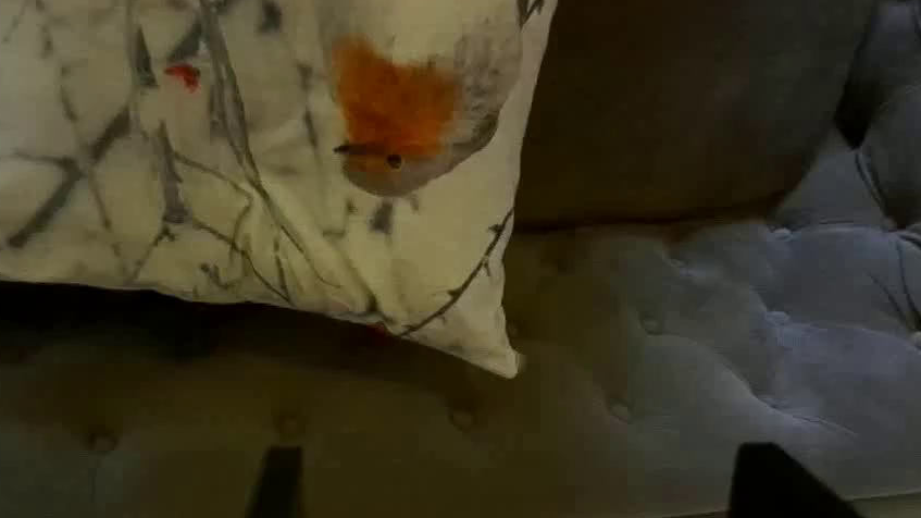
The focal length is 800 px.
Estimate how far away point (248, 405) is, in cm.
70.5
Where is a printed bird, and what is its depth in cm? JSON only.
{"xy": [422, 36], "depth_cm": 51.3}
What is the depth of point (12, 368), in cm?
69.8
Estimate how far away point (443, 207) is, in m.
0.569
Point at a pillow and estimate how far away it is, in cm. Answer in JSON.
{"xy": [228, 139], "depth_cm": 53.6}
